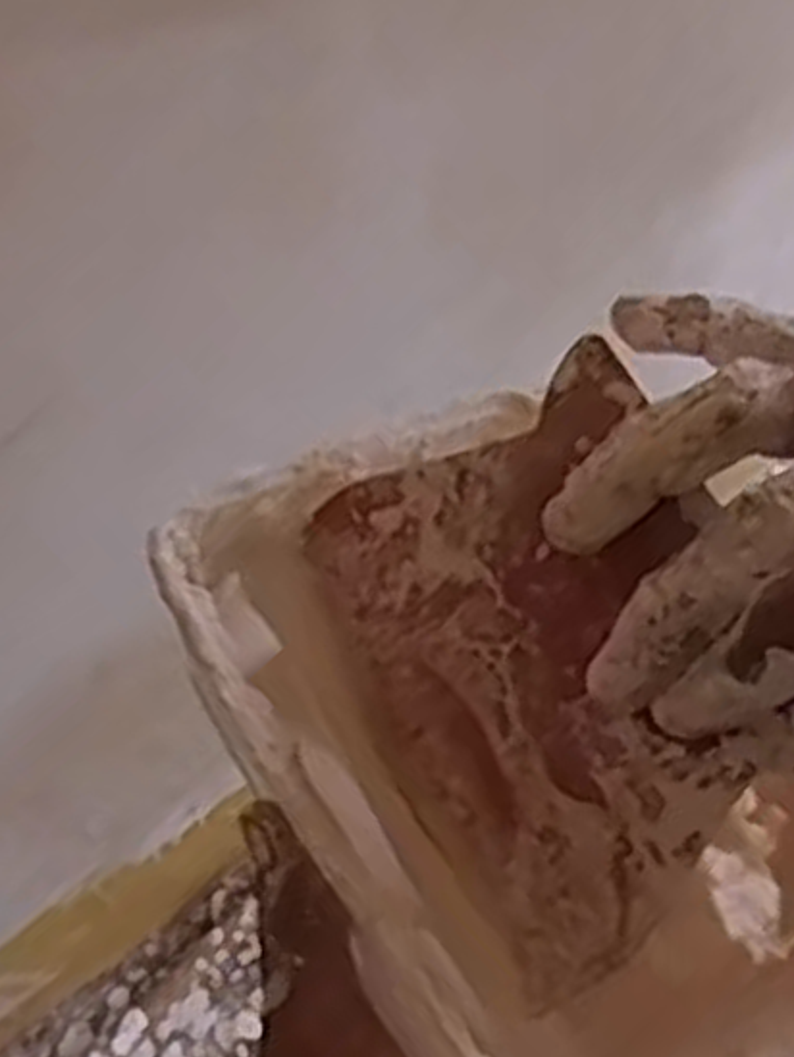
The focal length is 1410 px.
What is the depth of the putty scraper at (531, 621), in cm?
31.3
